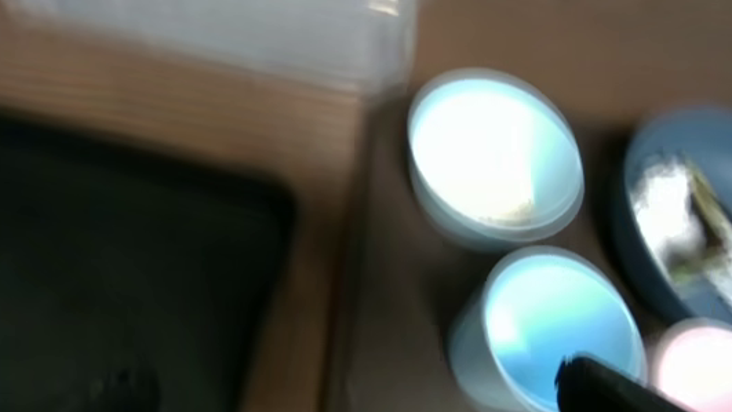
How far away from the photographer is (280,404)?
0.250 metres

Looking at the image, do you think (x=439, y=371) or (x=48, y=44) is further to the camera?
(x=48, y=44)

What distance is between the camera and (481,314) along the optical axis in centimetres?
21.2

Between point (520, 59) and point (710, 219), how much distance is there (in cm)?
20.5

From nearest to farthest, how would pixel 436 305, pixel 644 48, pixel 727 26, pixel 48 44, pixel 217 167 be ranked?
1. pixel 436 305
2. pixel 217 167
3. pixel 48 44
4. pixel 644 48
5. pixel 727 26

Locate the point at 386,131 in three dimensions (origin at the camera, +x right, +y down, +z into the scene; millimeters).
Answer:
(16, -57, 350)

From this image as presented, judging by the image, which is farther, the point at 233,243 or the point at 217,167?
the point at 217,167

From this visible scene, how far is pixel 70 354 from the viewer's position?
24.3 cm

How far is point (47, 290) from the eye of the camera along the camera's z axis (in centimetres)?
25.7

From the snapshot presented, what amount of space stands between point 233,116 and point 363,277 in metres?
0.158

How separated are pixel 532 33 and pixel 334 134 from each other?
0.237m

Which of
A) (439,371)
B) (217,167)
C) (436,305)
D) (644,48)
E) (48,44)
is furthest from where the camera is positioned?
(644,48)

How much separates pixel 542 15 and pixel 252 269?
1.251 ft

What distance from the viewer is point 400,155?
0.343m

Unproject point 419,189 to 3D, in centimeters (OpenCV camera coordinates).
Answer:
(3.6, -1.1, 30.6)

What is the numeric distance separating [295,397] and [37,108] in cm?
27.3

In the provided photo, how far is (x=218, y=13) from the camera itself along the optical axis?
38.4 centimetres

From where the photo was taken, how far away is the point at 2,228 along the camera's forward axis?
0.270 m

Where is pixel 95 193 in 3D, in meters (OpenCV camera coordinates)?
(-0.178, -0.008, 0.290)

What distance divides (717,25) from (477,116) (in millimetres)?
362

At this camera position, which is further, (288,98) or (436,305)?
(288,98)

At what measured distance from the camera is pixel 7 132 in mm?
292

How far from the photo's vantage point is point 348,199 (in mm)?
321
